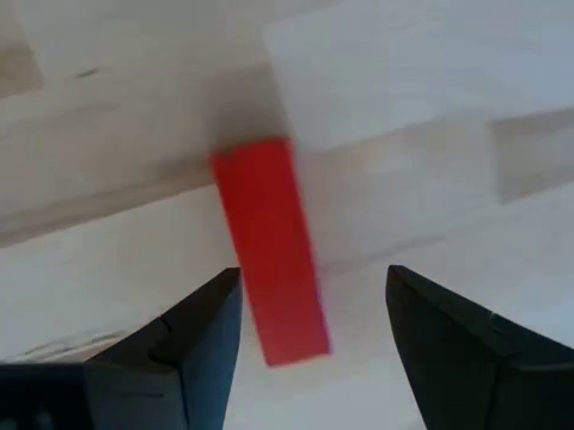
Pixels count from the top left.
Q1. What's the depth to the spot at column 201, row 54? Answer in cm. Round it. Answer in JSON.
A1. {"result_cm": 12}

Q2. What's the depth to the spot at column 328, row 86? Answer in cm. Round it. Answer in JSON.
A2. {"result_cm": 13}

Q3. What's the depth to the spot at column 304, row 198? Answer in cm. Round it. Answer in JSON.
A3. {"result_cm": 14}

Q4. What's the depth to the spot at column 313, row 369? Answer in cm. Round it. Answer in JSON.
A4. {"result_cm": 15}

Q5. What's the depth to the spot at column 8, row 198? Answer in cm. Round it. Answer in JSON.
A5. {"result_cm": 12}

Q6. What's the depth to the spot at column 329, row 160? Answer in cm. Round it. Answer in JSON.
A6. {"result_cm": 14}

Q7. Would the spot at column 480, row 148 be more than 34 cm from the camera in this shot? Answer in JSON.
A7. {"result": false}

